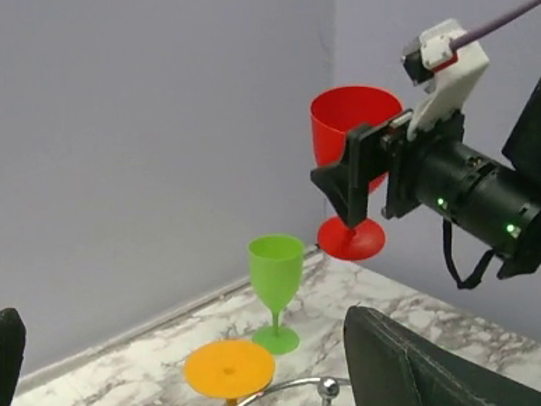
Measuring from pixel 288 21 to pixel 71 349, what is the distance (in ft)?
2.135

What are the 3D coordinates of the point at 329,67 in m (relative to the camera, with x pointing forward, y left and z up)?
(1.069, -0.107, 0.250)

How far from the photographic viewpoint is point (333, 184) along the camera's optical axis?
50.9 centimetres

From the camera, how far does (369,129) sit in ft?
1.442

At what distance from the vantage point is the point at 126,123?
0.793m

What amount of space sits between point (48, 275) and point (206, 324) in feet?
0.901

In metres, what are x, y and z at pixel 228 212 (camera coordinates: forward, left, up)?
(0.985, 0.077, -0.017)

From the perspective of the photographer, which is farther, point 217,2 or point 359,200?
point 217,2

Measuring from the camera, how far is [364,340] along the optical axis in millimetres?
133

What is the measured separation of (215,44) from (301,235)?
1.470 ft

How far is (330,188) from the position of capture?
0.518m

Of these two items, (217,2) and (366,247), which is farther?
(217,2)

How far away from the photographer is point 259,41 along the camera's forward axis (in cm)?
93.1

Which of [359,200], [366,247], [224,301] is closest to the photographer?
[359,200]

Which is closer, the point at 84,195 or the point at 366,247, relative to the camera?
the point at 366,247

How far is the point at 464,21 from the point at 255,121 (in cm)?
35.4

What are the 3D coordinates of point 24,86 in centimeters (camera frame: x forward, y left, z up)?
(67.4, 31.0, 14.8)

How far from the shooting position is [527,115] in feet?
1.276

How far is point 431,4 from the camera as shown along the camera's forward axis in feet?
2.966

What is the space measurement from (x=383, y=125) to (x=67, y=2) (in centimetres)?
46.3

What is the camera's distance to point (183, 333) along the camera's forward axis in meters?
0.875

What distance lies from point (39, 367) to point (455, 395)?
0.827 meters

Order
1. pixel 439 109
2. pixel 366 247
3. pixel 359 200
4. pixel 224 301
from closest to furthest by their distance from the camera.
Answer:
pixel 439 109 < pixel 359 200 < pixel 366 247 < pixel 224 301
